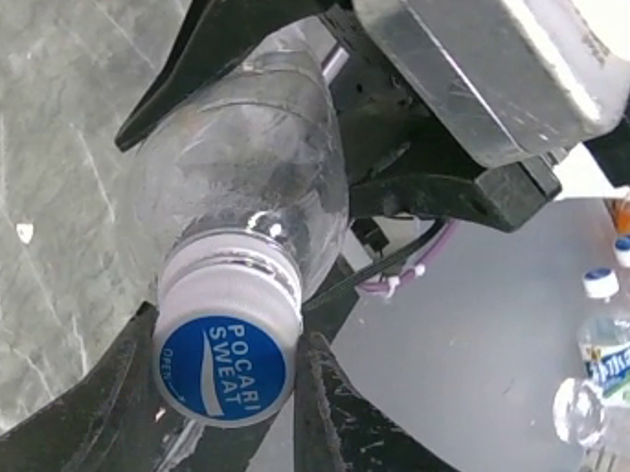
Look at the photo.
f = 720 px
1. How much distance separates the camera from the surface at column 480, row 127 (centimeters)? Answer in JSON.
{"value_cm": 11.9}
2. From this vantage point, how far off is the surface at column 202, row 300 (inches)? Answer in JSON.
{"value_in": 5.3}
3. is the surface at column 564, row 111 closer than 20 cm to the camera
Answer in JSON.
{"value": true}
